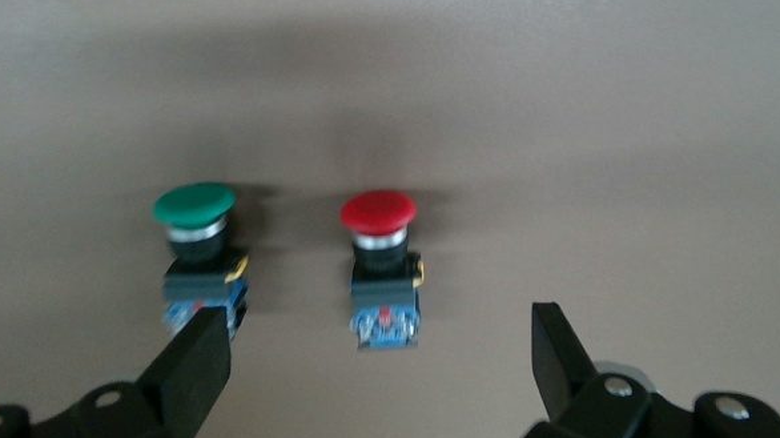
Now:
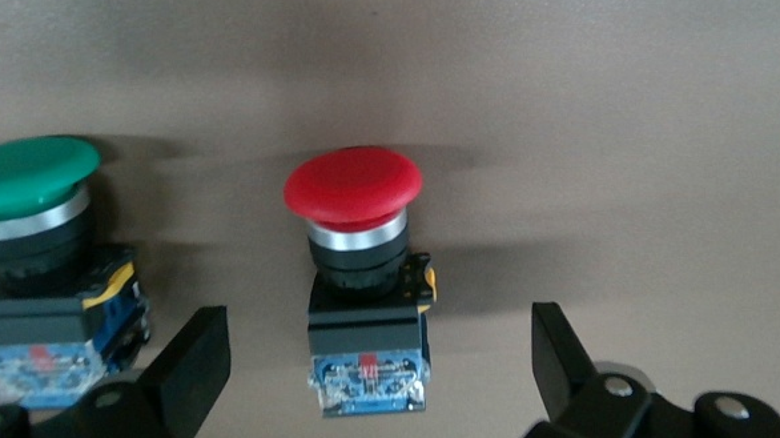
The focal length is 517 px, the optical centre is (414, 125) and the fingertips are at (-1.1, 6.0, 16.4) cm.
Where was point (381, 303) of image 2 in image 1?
[392, 278]
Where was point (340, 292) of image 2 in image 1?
[369, 272]
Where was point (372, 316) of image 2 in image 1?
[387, 286]
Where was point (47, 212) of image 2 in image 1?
[208, 227]
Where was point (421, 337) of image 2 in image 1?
[415, 301]
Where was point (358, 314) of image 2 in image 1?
[379, 285]
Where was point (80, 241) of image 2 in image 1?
[222, 244]
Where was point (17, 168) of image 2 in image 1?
[191, 203]
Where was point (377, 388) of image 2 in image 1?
[389, 331]
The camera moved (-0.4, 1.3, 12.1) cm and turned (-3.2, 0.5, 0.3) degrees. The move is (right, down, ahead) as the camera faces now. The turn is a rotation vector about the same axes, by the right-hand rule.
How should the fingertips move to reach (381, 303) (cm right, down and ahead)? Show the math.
Same point in image 1: (392, 278)
Lens distortion: small
Corrected for the turn = (392, 278) rotated by (3.2, -0.5, -0.3) degrees = (389, 247)
Parallax in y = 247 - 303 = -56 px
Pixels from centre = 247 - 125 = 122 px
Depth = (focal length × move down - pixels from centre × move ahead) / parallax = (517 × 1.3 - 122 × 12.1) / (-56) = (672.1 - 1476.2) / (-56) = -804.1 / (-56) = 14.4 cm
Right of the camera = (x - centre x) × depth / focal length = (381 - 414) × 14.4 / 517 = -0.9 cm
Down from the camera = (y - centre y) × depth / focal length = (303 - 125) × 14.4 / 517 = 5.0 cm
Offset = (right, down, depth) - fingertips = (-0.9, 5.0, 14.4) - (-1.1, 6.0, 16.4) = (0.2, -1.0, -2.0) cm
Would closing now pinch that exact spot? maybe
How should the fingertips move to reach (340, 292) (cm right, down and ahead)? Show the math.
Same point in image 1: (369, 272)
Lens distortion: small
Corrected for the turn = (369, 272) rotated by (3.2, -0.5, -0.3) degrees = (366, 242)
Parallax in y = 242 - 292 = -50 px
Pixels from centre = 242 - 125 = 117 px
Depth = (focal length × move down - pixels from centre × move ahead) / parallax = (517 × 1.3 - 117 × 12.1) / (-50) = (672.1 - 1415.7) / (-50) = -743.6 / (-50) = 14.9 cm
Right of the camera = (x - centre x) × depth / focal length = (340 - 414) × 14.9 / 517 = -2.1 cm
Down from the camera = (y - centre y) × depth / focal length = (292 - 125) × 14.9 / 517 = 4.8 cm
Offset = (right, down, depth) - fingertips = (-2.1, 4.8, 14.9) - (-1.1, 6.0, 16.4) = (-1.0, -1.2, -1.5) cm
Would closing now pinch that exact spot? maybe
